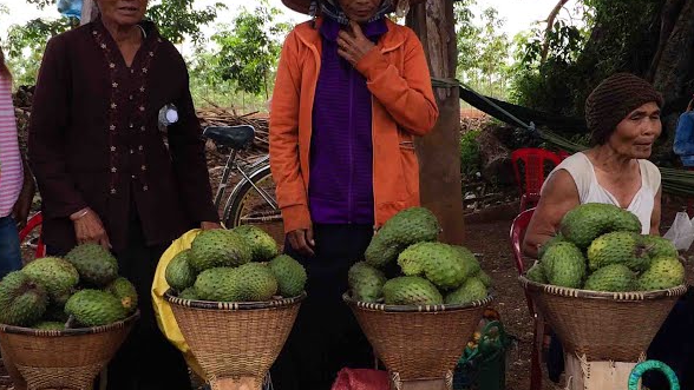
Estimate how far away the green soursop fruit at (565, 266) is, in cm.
283.6
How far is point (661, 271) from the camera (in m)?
2.74
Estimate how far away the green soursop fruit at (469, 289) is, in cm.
278.7
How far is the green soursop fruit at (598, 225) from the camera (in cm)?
291.4
